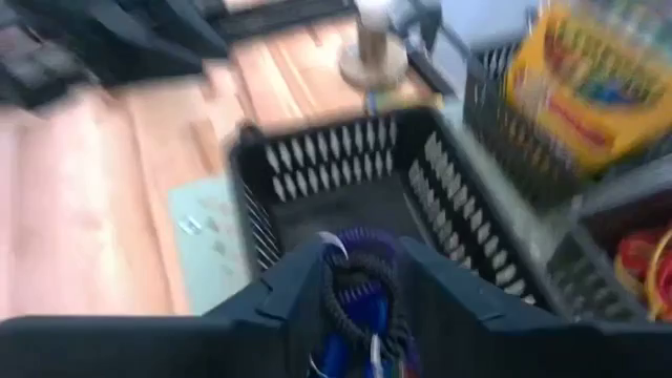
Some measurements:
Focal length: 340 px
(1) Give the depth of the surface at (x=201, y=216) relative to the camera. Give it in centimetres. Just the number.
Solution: 20.2
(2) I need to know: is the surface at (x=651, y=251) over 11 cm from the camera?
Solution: Yep.
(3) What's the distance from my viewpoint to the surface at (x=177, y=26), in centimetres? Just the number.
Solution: 25.2
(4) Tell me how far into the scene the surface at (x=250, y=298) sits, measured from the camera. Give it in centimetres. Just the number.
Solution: 6.5
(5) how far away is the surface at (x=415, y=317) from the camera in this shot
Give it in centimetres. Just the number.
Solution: 9.0
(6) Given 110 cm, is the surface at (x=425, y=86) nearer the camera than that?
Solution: Yep.
